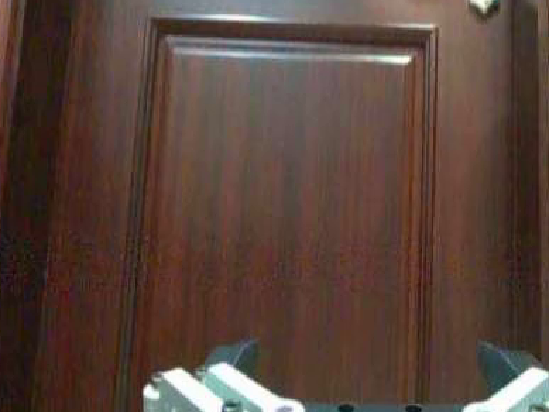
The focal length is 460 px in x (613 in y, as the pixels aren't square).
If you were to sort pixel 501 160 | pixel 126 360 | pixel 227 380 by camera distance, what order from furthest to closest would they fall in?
pixel 126 360
pixel 501 160
pixel 227 380

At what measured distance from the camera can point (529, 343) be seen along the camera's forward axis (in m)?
0.537

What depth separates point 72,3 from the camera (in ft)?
2.483

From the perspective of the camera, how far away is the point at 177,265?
2.303ft

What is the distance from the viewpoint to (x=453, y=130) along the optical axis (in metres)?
0.647

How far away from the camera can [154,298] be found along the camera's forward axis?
0.702 meters

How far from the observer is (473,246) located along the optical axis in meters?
0.624

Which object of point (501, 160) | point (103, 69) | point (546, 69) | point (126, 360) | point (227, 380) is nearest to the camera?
point (227, 380)

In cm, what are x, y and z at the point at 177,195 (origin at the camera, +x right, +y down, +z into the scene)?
(-14.0, -1.2, 71.4)

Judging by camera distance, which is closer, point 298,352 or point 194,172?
point 298,352

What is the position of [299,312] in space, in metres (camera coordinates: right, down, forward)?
(0.039, 0.114, 0.663)

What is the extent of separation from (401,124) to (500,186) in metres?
0.159

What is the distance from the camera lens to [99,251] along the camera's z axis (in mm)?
722

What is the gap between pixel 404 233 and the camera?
25.41 inches

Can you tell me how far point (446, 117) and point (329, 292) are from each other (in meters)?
0.260

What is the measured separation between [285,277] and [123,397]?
0.263m

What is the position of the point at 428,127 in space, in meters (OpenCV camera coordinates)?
(0.229, -0.088, 0.655)

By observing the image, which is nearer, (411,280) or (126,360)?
(411,280)

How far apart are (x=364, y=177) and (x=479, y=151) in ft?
0.559

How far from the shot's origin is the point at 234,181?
701 millimetres

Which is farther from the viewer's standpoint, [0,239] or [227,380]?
[0,239]

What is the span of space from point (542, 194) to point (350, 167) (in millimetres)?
264

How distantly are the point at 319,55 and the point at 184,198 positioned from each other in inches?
10.21
